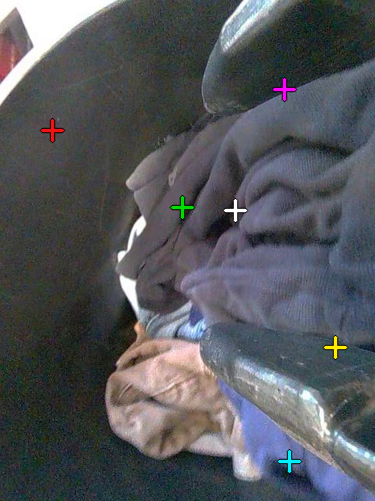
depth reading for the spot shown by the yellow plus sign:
7.1cm
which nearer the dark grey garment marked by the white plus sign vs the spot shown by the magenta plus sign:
the spot shown by the magenta plus sign
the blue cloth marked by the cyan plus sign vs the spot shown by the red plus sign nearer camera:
the blue cloth marked by the cyan plus sign
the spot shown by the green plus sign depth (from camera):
26.4cm
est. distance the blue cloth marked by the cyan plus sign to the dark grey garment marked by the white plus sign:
14.8cm
